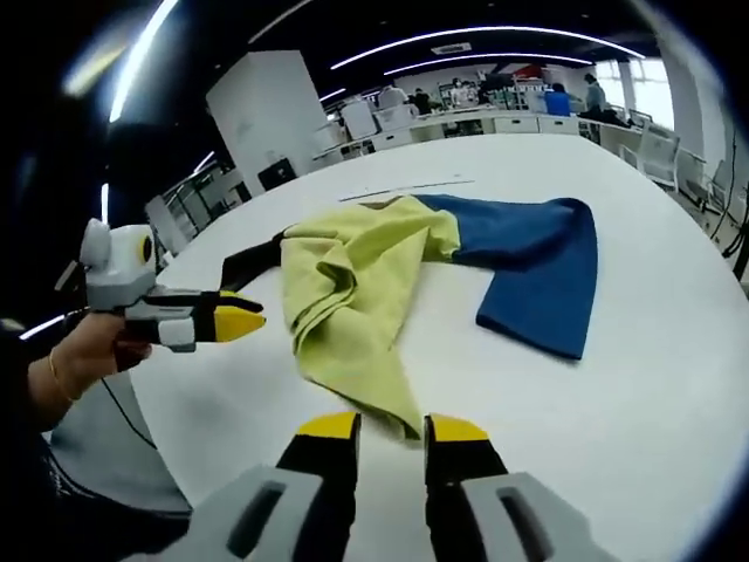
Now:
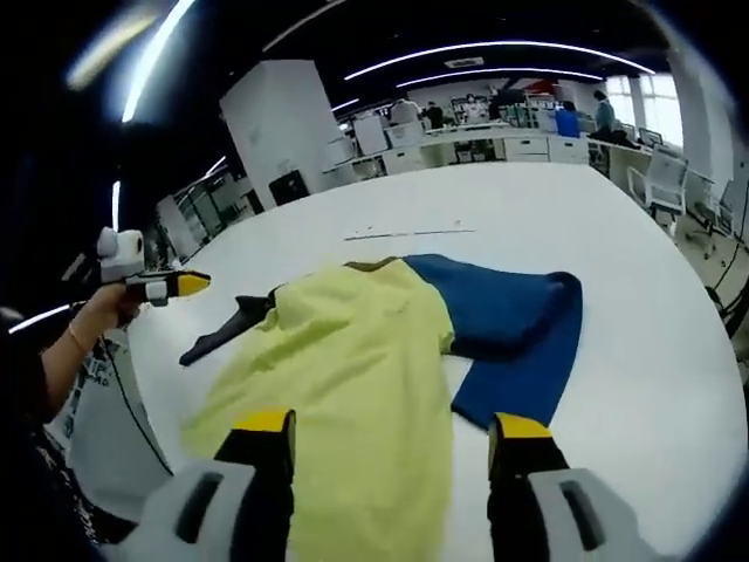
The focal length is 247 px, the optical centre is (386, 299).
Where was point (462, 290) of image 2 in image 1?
[471, 216]
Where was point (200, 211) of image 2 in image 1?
[189, 209]
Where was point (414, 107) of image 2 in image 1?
[401, 93]
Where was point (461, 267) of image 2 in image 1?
[467, 201]
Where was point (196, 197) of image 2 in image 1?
[184, 195]
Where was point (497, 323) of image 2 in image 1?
[514, 241]
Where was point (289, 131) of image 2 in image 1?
[277, 120]
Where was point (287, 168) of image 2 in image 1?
[276, 157]
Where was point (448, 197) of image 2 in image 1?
[444, 159]
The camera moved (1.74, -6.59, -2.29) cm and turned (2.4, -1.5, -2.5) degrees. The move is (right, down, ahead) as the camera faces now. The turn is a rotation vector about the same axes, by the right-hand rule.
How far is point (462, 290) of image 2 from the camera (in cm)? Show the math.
Same point in image 1: (471, 216)
Lens distortion: small
Without the rotation = (471, 216) rotated by (-2.4, 1.5, 2.5) degrees = (480, 231)
Disparity in y = 231 - 290 = -59 px
Pixels from centre = 231 - 299 = -68 px
Depth = (focal length * move down - pixels from centre * move ahead) / disparity = (247 * (-6.59) - (-68) * (-2.29)) / (-59) = (-1627.73 - 155.72) / (-59) = -1783.45 / (-59) = 30.2 cm
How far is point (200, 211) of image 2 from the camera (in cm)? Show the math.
Same point in image 1: (189, 209)
Lens distortion: too large to triangulate
Depth: about 422.6 cm
